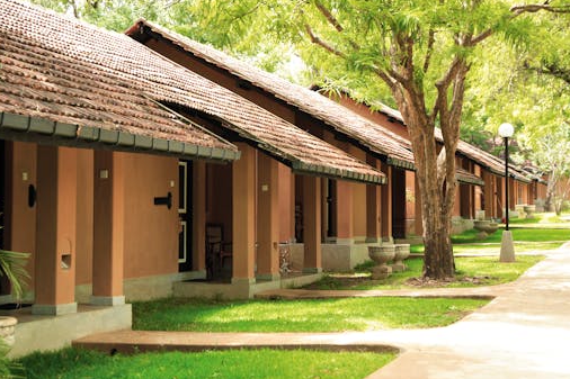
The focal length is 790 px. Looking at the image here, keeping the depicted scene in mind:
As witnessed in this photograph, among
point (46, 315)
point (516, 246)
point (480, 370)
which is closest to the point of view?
point (480, 370)

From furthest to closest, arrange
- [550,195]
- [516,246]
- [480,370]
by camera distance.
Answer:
1. [550,195]
2. [516,246]
3. [480,370]

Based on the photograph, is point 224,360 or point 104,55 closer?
point 224,360

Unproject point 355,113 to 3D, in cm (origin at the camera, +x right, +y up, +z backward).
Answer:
(246, 268, -2770)

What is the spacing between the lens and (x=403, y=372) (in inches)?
269

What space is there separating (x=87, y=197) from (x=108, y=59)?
3.23 metres

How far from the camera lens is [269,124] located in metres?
15.0

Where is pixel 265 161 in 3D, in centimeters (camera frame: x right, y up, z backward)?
(-35, 50, -1399)

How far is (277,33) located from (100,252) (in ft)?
17.6

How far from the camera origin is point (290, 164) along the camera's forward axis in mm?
12354

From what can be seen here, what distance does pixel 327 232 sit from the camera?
20132 millimetres

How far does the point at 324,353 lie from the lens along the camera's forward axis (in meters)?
7.94

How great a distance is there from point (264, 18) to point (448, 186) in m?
5.07

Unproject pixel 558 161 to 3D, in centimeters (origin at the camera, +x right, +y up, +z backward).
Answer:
(1683, 174, -4899)

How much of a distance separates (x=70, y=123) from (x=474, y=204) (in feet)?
105

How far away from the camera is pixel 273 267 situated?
13763 mm

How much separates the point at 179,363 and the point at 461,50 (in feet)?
25.6

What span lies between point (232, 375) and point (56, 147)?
3.14 m

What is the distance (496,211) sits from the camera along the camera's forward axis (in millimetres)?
40846

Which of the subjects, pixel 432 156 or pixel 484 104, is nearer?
pixel 432 156

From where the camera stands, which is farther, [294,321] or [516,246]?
[516,246]

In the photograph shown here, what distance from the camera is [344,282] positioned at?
15548 millimetres

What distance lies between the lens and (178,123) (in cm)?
1038
